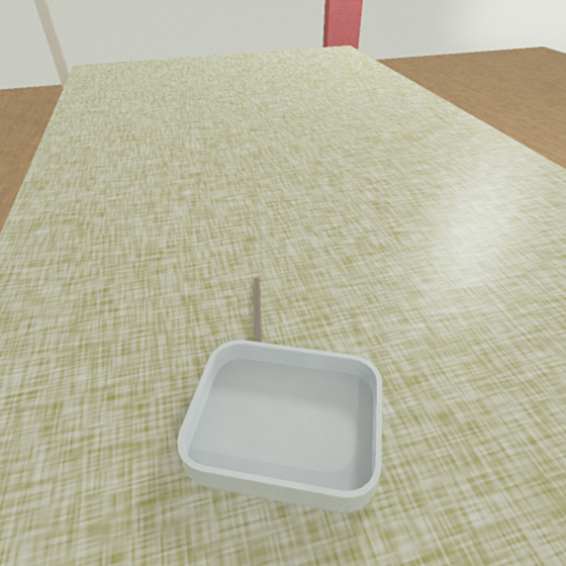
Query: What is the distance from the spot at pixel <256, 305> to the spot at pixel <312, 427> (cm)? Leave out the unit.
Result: 12
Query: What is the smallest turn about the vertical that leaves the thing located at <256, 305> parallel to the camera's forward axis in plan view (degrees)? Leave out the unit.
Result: 3
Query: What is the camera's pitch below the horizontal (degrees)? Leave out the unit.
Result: 41
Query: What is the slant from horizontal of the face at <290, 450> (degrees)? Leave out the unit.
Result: 0
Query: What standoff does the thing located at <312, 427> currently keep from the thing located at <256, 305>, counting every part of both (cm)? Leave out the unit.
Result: 1
